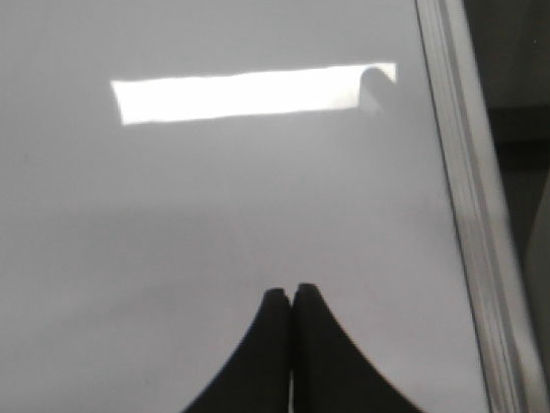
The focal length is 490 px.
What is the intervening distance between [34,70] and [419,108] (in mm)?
170

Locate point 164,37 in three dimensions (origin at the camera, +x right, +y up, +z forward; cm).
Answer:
(-5.1, 7.8, 22.8)

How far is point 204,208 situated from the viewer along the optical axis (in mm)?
202

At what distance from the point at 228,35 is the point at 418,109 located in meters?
0.094

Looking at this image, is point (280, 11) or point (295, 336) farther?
point (280, 11)

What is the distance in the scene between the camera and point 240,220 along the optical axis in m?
0.201

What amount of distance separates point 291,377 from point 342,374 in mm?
14

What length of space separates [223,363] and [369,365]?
11.9 centimetres

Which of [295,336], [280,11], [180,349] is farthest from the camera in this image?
[280,11]

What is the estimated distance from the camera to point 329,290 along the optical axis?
195mm

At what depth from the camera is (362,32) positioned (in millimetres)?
233

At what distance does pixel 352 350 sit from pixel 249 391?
0.068 feet

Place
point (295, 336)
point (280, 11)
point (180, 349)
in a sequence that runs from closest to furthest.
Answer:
point (295, 336), point (180, 349), point (280, 11)

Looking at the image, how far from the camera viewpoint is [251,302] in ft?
0.638

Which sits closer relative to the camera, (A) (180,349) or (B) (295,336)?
(B) (295,336)

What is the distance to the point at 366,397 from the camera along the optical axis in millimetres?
72

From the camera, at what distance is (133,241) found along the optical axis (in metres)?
0.199

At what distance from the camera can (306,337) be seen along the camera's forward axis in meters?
0.090

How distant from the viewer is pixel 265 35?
9.06 inches

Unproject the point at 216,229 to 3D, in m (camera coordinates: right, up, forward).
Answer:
(-0.024, -0.009, 0.200)

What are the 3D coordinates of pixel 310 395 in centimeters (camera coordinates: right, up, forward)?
(0.5, -2.7, 7.4)
